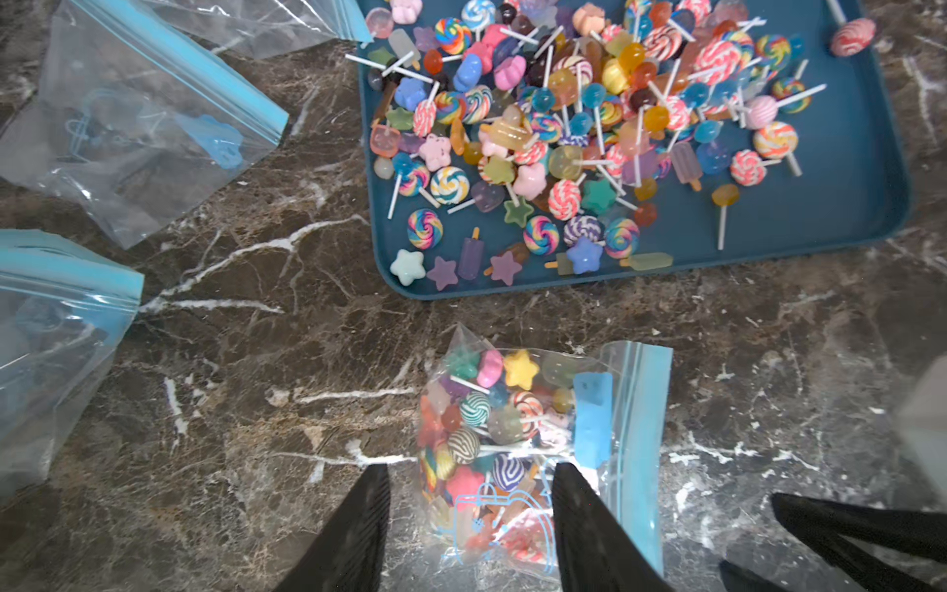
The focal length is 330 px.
Prompt: To line the hand up with the dark blue flat tray at (829, 204), how far left or right, and how far up or down?
A: 262mm to the right, 35mm down B: 262mm to the right, 35mm up C: 262mm to the left, 35mm up D: 262mm to the left, 35mm down
Response: B

Prompt: Question for the scene: gripper goes 330mm ahead in its facing direction — is the dark blue flat tray at (829, 204) still beyond it?
A: No B: Yes
Response: A

Prompt: 100mm forward along the gripper axis — would that still leave it short of the blue zip strip at (635, 410)?
A: No B: Yes
Response: A

Prompt: State the lateral offset of the blue zip strip at (635, 410) with respect to the gripper tips.
A: 89mm to the left B: 89mm to the right
Response: B

